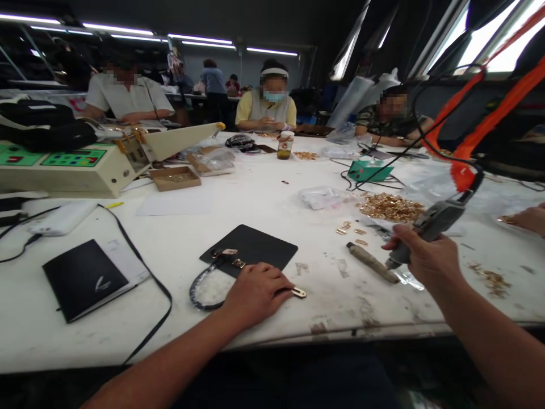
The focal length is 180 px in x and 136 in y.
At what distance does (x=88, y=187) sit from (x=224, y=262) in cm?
60.8

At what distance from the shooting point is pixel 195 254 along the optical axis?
1.400 feet

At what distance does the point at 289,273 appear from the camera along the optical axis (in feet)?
1.34

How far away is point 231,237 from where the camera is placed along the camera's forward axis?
0.48m

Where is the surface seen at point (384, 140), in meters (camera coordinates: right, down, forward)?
(0.968, -0.743, 1.575)

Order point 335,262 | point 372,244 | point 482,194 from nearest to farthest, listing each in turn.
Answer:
point 335,262, point 372,244, point 482,194

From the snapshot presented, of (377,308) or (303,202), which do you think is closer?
(377,308)

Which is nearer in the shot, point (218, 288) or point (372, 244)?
point (218, 288)

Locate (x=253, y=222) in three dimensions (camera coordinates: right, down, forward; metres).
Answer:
(-0.059, 0.073, 0.539)

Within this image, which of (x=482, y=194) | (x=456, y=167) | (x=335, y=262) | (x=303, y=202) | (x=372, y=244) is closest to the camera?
(x=456, y=167)

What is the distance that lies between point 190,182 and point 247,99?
1.21 m

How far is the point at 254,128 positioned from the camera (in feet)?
4.91

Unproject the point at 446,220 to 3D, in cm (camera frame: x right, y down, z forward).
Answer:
(26.6, 3.3, 27.9)

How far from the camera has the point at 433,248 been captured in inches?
11.09

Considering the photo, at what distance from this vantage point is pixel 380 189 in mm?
800

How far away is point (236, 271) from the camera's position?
0.41 metres

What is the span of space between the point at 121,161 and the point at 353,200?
83.7cm

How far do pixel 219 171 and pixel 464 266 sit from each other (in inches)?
34.11

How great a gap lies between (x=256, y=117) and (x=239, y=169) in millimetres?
923

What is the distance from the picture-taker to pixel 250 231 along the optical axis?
0.50 metres

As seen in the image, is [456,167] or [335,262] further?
[335,262]

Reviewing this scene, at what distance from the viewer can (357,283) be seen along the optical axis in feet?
1.31

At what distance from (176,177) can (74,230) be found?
1.254 ft
